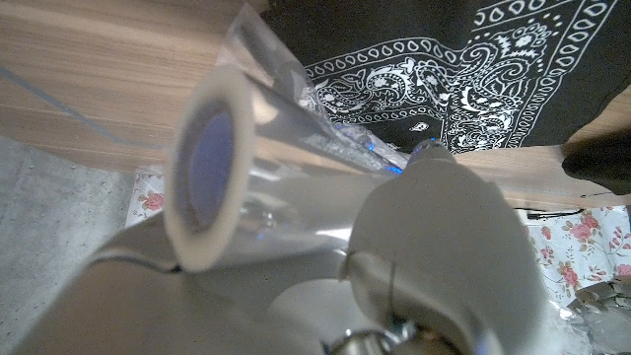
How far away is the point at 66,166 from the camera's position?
0.526 m

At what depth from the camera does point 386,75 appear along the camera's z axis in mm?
193

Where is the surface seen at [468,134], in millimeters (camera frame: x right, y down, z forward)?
(193, -60, 282)

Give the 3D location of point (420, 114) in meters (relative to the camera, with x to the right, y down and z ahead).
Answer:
(0.113, -0.073, 0.245)

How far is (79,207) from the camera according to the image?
0.571 metres

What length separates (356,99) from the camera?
0.224 meters

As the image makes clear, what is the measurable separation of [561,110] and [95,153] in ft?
2.485

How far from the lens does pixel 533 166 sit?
381 millimetres

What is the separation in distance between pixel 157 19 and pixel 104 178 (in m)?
0.707

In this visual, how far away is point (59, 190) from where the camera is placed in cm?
51.7

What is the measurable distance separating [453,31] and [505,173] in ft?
1.319

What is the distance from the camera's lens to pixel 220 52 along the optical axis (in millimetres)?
178

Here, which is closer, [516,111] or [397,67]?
[397,67]

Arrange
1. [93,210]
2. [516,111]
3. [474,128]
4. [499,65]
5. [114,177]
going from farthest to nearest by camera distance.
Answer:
[114,177], [93,210], [474,128], [516,111], [499,65]

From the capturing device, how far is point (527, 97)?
208 mm

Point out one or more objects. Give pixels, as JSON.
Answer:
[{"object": "roll", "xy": [212, 177]}]

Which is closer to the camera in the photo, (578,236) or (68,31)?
(68,31)

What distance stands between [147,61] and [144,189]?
0.590m
